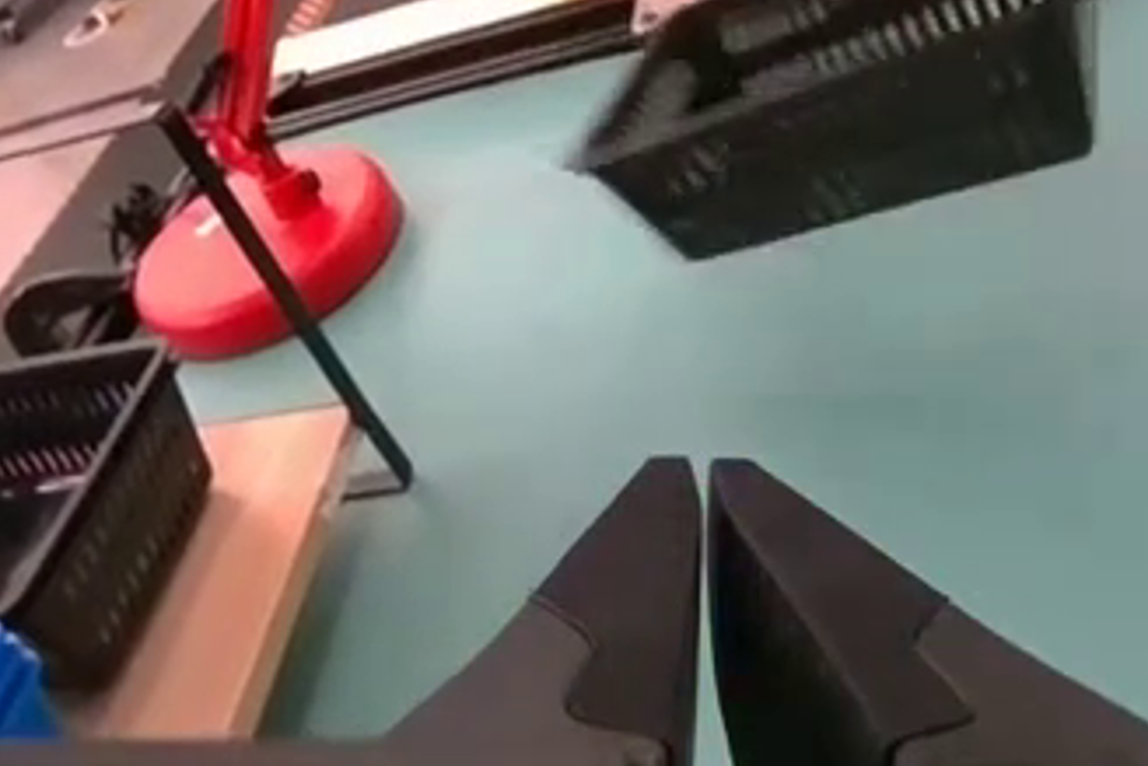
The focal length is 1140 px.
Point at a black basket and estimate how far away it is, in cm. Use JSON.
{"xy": [873, 82], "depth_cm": 31.2}
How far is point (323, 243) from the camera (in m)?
0.555
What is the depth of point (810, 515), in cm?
9.0
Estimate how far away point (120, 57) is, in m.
3.189
